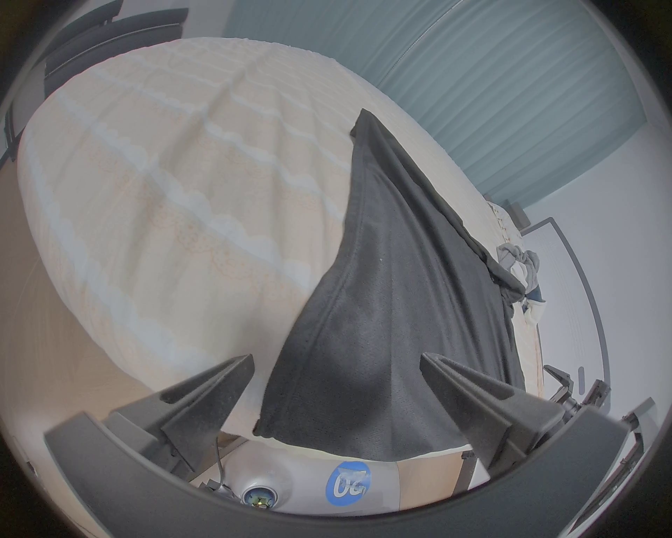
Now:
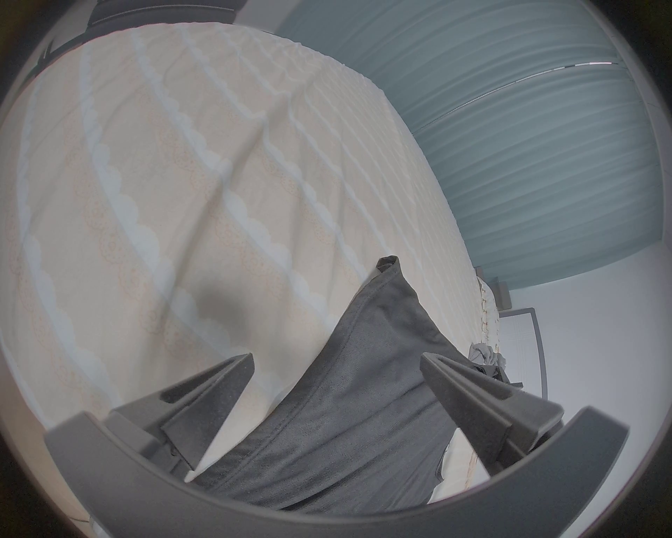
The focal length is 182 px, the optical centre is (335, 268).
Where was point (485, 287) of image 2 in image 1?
[497, 207]
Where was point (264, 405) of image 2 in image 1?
[275, 178]
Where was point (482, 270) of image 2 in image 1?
[490, 196]
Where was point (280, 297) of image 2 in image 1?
[279, 129]
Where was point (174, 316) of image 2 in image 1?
[207, 128]
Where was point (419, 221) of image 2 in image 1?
[394, 130]
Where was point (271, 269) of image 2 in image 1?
[269, 118]
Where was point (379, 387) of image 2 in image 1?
[390, 202]
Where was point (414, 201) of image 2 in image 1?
[385, 118]
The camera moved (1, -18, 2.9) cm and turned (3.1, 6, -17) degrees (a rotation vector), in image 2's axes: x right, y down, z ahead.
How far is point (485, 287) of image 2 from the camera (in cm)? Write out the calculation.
In image 1: (497, 207)
Lens distortion: too large to triangulate
Depth by eye ≈ 117.1 cm
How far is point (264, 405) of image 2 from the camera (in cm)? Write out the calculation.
In image 1: (275, 178)
Lens distortion: too large to triangulate
Depth by eye ≈ 10.8 cm
